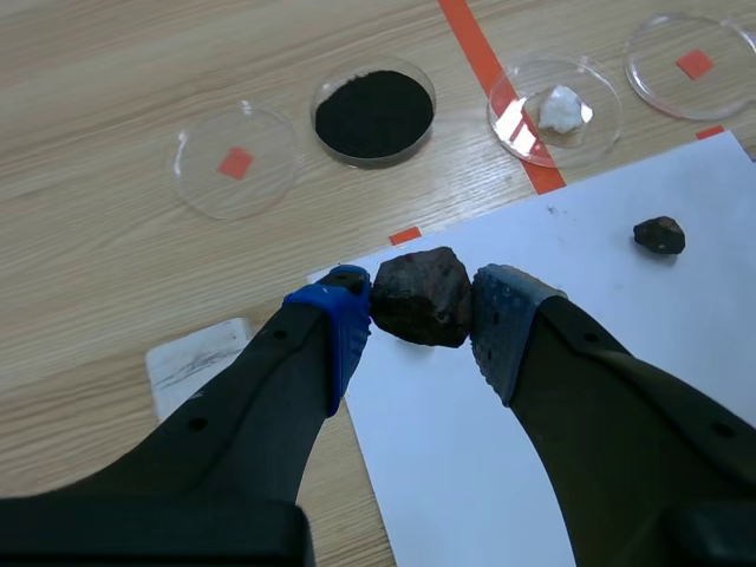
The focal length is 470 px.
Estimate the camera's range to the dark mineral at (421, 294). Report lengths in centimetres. 12.8 cm
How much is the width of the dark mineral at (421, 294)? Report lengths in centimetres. 2.9 cm
